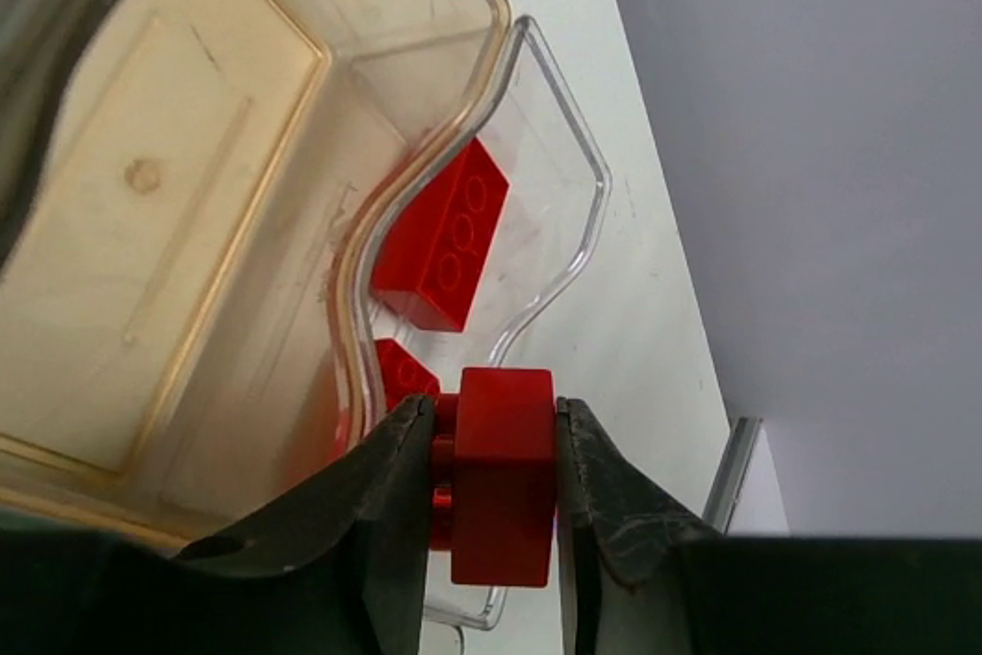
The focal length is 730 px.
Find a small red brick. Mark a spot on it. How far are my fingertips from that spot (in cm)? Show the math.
Where the fingertips would meet: pixel (496, 413), depth ≈ 14.9 cm
Small red brick: pixel (503, 474), depth ≈ 12.8 cm
Forward = object depth - fingertip depth = 12.8 - 14.9 = -2.1 cm
Right of the fingertips ≈ 0.2 cm
Down from the fingertips ≈ 0.8 cm
Total distance = √(forward² + right² + down²) = √((-2.1)² + 0.2² + 0.8²) = 2.3 cm
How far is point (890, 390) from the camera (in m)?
0.59
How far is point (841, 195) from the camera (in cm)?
49.9
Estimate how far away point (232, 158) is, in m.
0.20
